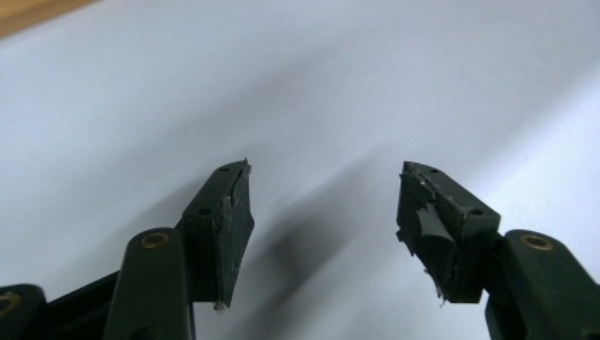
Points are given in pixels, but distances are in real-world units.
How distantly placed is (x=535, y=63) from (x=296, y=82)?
142 millimetres

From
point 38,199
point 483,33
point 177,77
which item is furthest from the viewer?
point 483,33

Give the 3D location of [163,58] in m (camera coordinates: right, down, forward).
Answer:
(-0.064, -0.052, 0.143)

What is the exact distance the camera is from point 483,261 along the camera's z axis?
71mm

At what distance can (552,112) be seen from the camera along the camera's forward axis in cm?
16.8

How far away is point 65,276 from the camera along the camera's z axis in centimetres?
11.2

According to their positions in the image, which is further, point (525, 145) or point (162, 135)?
point (525, 145)

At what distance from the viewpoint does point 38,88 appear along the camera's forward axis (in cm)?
13.0

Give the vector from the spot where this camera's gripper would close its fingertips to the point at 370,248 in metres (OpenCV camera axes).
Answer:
(0.020, 0.026, 0.018)

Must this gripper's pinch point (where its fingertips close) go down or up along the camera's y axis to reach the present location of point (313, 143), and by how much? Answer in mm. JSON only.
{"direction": "up", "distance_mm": 20}

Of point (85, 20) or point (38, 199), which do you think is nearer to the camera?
point (38, 199)

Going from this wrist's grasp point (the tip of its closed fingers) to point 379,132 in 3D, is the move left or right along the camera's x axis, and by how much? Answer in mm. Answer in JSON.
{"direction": "right", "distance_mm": 29}

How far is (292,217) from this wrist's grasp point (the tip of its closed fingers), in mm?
25

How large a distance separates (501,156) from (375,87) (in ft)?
0.24

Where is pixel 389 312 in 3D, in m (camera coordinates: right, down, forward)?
(0.037, 0.058, 0.125)

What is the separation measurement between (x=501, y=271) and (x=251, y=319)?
8.8 centimetres

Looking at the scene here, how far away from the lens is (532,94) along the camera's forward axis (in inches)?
6.68

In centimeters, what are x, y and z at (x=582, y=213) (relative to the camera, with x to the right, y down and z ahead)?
(14.1, 2.1, 15.2)

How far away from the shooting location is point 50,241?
11.5 centimetres

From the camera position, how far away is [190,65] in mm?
144

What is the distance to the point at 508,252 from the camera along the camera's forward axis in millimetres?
64

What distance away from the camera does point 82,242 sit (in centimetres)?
11.6

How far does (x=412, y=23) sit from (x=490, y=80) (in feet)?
0.17

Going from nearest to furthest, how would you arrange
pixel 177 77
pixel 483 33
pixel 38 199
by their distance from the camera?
pixel 38 199
pixel 177 77
pixel 483 33

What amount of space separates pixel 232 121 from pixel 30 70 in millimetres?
89

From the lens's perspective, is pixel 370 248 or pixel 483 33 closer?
pixel 370 248

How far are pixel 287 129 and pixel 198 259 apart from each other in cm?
8.4
